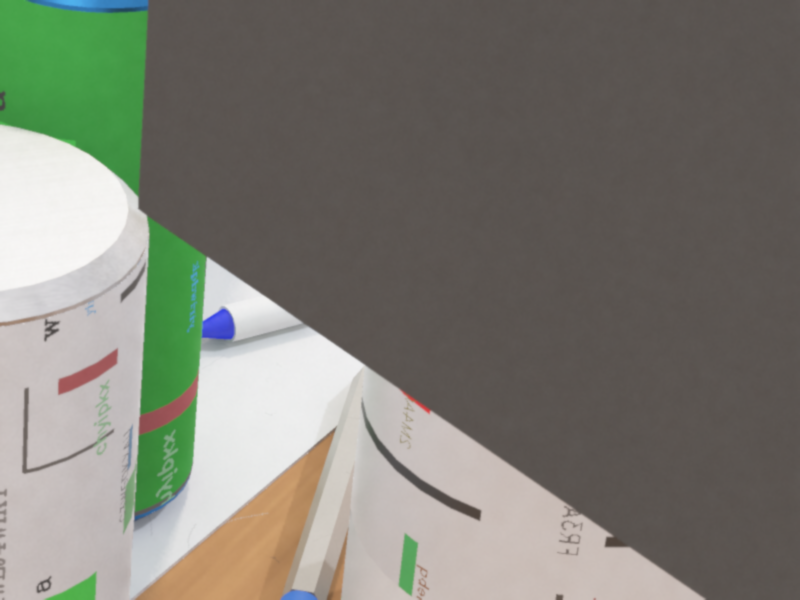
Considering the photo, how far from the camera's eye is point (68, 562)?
0.502m

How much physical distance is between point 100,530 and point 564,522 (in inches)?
3.49

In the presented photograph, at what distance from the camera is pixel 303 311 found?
394mm

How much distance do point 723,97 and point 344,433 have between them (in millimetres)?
313

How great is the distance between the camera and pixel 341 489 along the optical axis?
60.1cm

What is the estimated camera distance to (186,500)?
607 mm

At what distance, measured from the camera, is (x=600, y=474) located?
0.354 metres

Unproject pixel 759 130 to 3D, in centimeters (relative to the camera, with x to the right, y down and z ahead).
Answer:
(4.3, -2.0, 31.4)

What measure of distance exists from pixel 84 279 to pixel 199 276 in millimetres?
102

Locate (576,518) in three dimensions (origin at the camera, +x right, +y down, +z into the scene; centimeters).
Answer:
(3.3, 4.1, 49.4)

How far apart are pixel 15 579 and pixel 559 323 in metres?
0.179

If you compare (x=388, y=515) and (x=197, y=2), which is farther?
(x=388, y=515)

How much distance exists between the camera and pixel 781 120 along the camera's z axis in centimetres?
31.1

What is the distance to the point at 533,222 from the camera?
1.146 feet

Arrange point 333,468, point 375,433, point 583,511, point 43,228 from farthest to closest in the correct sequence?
point 333,468, point 375,433, point 43,228, point 583,511

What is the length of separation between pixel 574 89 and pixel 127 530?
0.213 m

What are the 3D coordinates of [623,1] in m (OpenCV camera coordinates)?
(0.027, -0.037, 0.325)

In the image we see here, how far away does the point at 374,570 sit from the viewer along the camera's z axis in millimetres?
529

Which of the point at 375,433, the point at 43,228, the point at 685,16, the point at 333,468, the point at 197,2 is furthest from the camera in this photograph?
the point at 333,468

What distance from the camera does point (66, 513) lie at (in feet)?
1.626

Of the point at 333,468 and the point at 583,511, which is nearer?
the point at 583,511

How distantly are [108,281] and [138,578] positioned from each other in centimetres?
12.0
